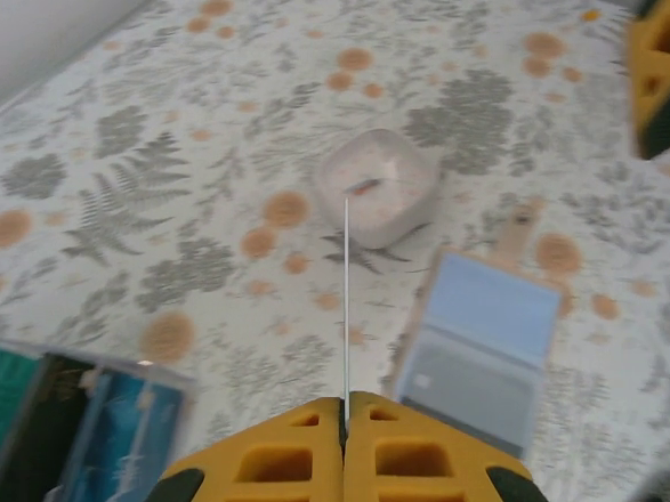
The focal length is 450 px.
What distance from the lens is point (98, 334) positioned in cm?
35.2

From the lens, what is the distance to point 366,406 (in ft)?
0.28

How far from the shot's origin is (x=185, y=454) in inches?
12.12

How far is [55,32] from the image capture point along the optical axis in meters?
0.55

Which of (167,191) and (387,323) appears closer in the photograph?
(387,323)

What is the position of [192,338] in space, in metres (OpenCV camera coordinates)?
(-0.111, 0.068, 0.349)

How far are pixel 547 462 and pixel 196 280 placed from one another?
0.29 m

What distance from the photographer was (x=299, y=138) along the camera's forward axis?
0.45m

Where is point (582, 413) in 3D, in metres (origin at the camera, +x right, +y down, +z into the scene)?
(0.176, 0.115, 0.315)

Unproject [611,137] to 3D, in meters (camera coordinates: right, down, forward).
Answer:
(0.275, -0.113, 0.444)

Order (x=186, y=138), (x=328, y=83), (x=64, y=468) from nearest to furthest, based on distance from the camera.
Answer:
(x=64, y=468)
(x=186, y=138)
(x=328, y=83)

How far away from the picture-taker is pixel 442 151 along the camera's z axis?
43.9 centimetres

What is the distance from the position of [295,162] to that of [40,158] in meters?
0.26

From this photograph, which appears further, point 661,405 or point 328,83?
point 328,83

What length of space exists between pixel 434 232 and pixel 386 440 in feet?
1.10

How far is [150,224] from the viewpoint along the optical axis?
0.40 metres

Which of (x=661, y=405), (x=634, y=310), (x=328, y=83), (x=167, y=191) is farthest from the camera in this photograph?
(x=328, y=83)

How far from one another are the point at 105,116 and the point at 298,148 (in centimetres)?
21.2

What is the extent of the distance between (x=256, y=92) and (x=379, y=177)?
193 millimetres

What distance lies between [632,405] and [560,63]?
0.37 m

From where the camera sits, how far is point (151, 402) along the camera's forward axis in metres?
0.30

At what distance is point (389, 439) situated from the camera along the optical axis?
0.233 ft

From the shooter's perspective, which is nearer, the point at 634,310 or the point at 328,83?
the point at 634,310
